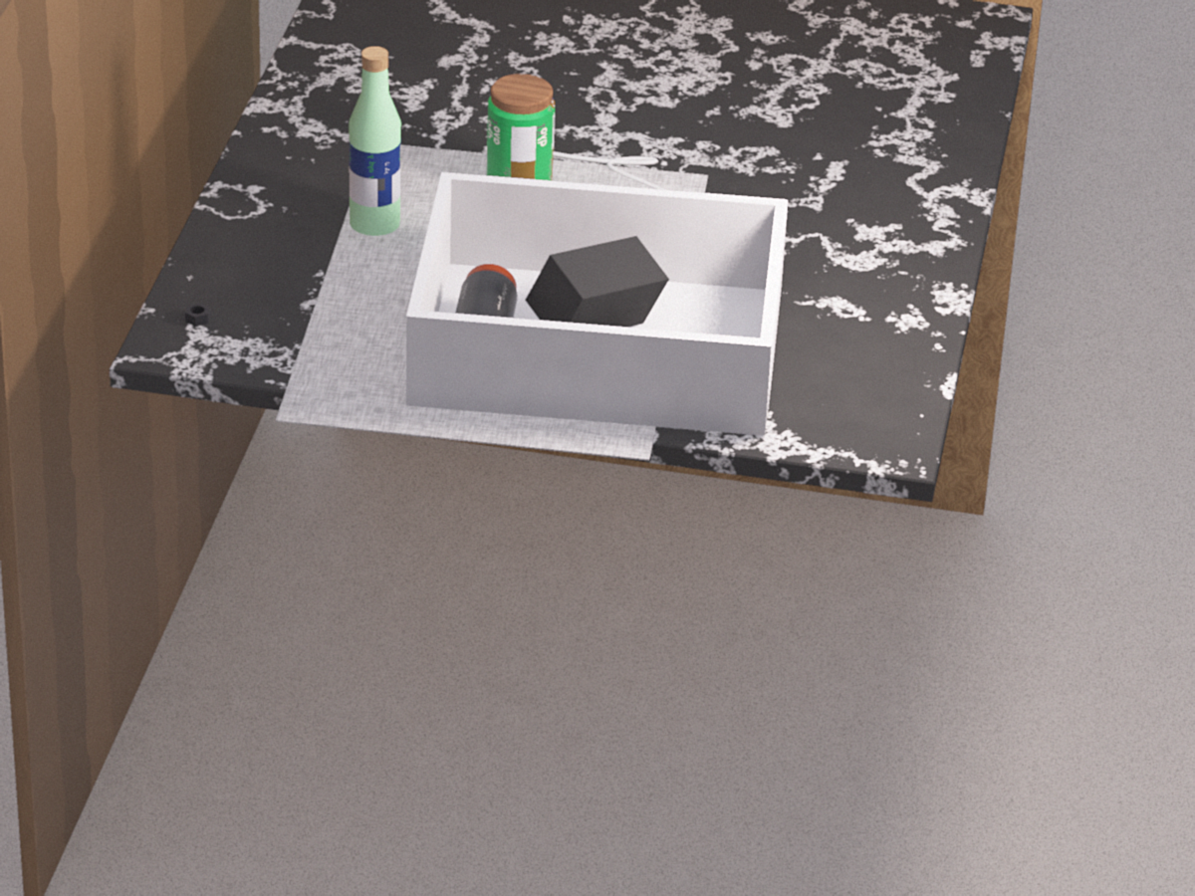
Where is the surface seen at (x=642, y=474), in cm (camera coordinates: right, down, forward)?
(6.6, 3.8, 569.2)

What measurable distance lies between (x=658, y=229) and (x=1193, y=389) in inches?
63.19

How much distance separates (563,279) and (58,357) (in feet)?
2.14

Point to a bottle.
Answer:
(374, 151)

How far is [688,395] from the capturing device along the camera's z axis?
4.33 m

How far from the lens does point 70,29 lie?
177.44 inches

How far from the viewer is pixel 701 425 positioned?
4349 millimetres

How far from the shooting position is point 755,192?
4762 mm

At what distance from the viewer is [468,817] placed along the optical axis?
16.637ft

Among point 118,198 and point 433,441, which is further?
point 433,441

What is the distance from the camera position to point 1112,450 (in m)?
5.78

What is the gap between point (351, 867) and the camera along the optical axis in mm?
4986

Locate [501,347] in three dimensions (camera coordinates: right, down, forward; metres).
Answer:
(-0.105, -0.110, 4.314)

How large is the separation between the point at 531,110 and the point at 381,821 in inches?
39.18

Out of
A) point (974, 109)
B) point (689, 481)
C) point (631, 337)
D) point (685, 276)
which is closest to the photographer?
point (631, 337)

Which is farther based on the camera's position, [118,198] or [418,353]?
[118,198]

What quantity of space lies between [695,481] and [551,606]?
14.38 inches

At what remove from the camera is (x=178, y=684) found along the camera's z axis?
527.0 cm
